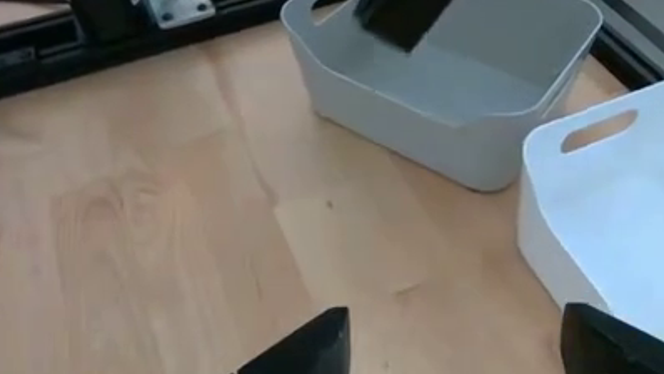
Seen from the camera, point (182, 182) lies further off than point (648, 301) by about 0.107 m.
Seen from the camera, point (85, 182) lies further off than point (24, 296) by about 0.059 m.
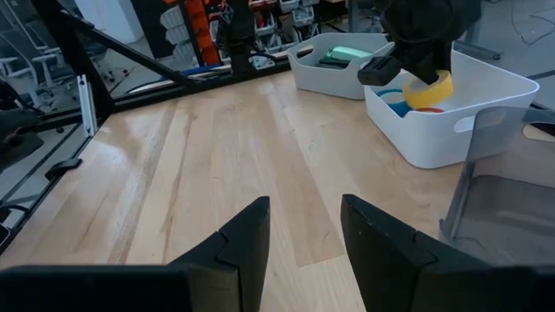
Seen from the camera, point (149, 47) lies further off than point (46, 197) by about 3.354 m.
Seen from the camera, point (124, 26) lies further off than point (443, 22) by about 3.940 m.
